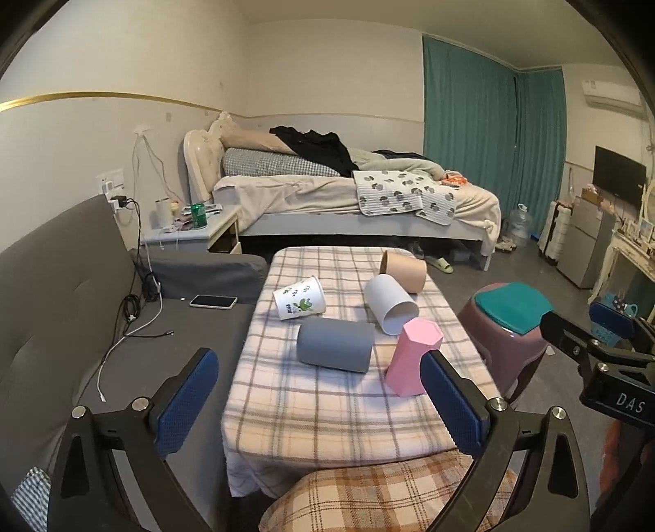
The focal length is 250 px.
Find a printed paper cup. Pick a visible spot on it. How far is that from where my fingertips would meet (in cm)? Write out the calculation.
Where the fingertips would meet: pixel (317, 346), depth ≈ 13.1 cm
Printed paper cup: pixel (299, 297), depth ≈ 42.3 cm
Forward = object depth − fingertip depth = 42.3 − 13.1 = 29.2 cm
Right of the fingertips ≈ -3.0 cm
Down from the fingertips ≈ -0.6 cm
Total distance = √(forward² + right² + down²) = √(29.2² + (-3.0)² + (-0.6)²) = 29.4 cm
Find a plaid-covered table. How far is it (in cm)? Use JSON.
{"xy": [319, 404], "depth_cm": 29.8}
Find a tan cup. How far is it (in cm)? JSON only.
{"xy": [403, 266], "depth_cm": 48.2}
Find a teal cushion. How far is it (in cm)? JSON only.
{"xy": [511, 323], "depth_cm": 47.7}
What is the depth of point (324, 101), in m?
2.309
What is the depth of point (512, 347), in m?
0.452
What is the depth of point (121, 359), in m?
0.553
